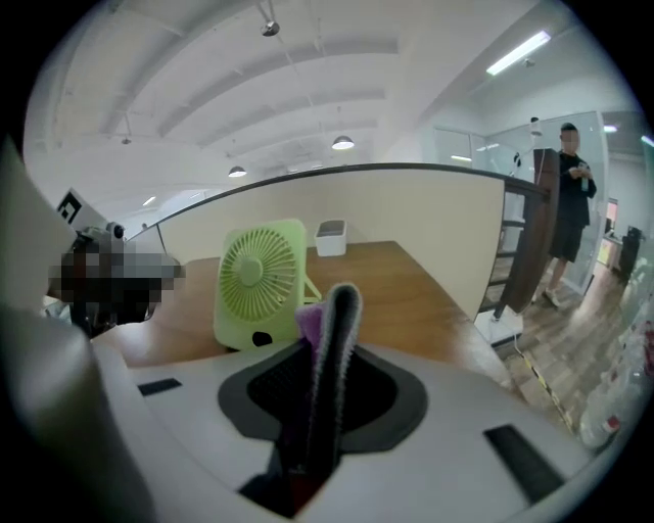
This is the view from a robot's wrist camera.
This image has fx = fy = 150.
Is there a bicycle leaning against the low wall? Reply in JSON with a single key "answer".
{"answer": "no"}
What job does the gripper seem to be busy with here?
Holding a cloth-like item near a desk
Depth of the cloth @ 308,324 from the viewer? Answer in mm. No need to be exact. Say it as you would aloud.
Ninety-six millimetres
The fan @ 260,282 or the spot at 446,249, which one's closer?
The fan @ 260,282
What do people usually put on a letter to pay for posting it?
A postage stamp
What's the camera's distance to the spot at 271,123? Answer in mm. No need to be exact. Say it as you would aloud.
Three thousand two hundred twenty-five millimetres
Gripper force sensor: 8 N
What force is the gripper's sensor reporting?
The gripper's force sensor reports 8 N.
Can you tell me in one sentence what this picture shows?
A wide-angle view of an office-like room shows a gripper with a fuzzy grey and purple item in front of a wooden desk with a green fan, while someone in dark clothes stands off to the right.
